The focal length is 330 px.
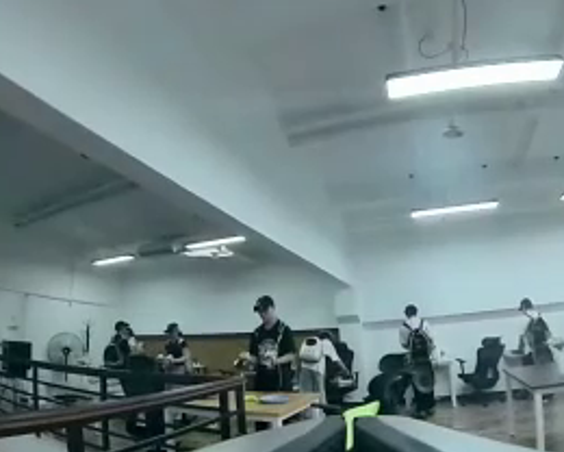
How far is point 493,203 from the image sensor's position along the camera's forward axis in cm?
373.5

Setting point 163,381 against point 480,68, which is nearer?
point 480,68

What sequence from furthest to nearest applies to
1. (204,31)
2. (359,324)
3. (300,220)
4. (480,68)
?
(359,324) > (300,220) > (204,31) > (480,68)

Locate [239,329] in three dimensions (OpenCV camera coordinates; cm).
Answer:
(-81.6, 189.1, 592.5)

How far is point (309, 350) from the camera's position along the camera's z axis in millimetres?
4315

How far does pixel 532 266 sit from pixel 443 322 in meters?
1.83

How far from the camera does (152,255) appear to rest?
5983 millimetres

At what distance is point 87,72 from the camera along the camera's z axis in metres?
1.38

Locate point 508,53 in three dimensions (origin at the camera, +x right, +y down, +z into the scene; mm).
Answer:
(1993, -1652, 2397)

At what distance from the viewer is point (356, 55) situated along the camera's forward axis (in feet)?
8.91

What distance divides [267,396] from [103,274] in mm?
5240

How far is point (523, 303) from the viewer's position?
12.803 feet

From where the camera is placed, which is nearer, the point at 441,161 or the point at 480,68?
the point at 480,68

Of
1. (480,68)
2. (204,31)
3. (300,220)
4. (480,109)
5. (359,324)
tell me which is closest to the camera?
(480,68)

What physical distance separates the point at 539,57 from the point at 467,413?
14.220ft

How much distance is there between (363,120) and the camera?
3312mm

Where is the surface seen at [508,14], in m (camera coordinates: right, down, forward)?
(1.753, -1.799, 2.051)

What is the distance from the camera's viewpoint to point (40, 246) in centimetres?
557.1

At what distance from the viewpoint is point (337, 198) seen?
4988 mm

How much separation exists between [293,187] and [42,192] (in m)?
4.00

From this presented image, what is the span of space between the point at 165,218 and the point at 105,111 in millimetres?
4451

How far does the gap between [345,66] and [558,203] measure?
14.962 ft

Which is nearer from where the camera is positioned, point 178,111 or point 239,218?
point 178,111
